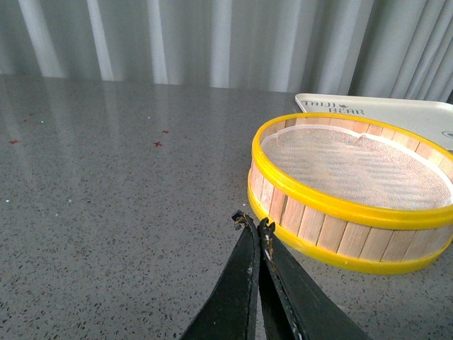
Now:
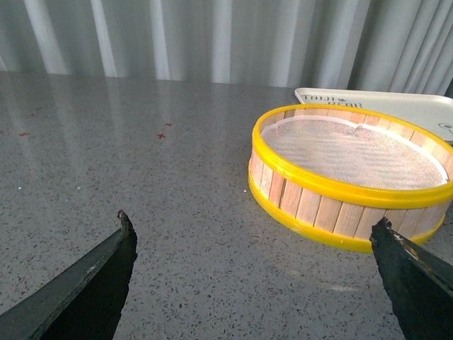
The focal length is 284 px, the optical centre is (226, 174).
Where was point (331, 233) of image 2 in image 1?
[335, 253]
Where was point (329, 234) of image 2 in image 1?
[333, 254]
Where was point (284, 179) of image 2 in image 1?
[286, 196]
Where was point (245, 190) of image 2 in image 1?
[244, 204]
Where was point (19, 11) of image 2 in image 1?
[14, 13]
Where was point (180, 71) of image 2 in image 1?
[178, 75]
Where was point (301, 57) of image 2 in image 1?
[302, 62]
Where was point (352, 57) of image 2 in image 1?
[354, 62]
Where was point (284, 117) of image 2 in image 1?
[285, 126]
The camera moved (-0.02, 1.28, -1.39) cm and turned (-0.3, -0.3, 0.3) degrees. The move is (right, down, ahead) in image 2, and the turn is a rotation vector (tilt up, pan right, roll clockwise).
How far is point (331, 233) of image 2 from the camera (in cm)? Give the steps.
In image 1: (335, 253)
Lens distortion: small
Corrected for the turn = (335, 253) rotated by (0.3, 0.3, -0.3) degrees = (337, 251)
Shift in y = 251 - 233 = 18 px
Pixels from centre = 251 - 174 = 77 px
Depth = (focal length * move down - pixels from centre * move ahead) / shift = (284 * 1.28 - 77 * (-1.39)) / 18 = (363.52 - (-107.03)) / 18 = 470.55 / 18 = 26.1 cm
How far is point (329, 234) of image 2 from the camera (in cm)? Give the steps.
In image 1: (333, 254)
Lens distortion: small
Corrected for the turn = (333, 254) rotated by (0.3, 0.3, -0.3) degrees = (335, 252)
Shift in y = 252 - 234 = 18 px
Pixels from centre = 252 - 174 = 78 px
Depth = (focal length * move down - pixels from centre * move ahead) / shift = (284 * 1.28 - 78 * (-1.39)) / 18 = (363.52 - (-108.42)) / 18 = 471.94 / 18 = 26.2 cm
